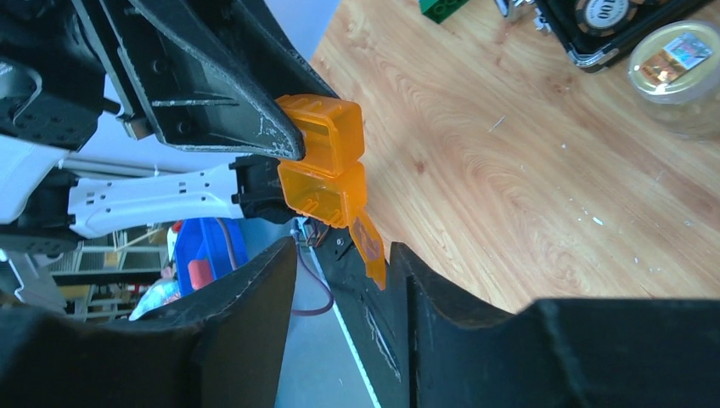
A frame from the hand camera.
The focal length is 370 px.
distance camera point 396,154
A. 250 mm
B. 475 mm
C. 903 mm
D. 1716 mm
B
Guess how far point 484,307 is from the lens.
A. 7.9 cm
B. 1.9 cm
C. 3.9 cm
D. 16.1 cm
A
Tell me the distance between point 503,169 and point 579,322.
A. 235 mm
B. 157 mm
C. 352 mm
C
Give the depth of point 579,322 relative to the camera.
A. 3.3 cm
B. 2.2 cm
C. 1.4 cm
A
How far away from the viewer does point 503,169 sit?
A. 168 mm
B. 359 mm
B
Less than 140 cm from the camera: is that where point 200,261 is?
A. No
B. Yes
B
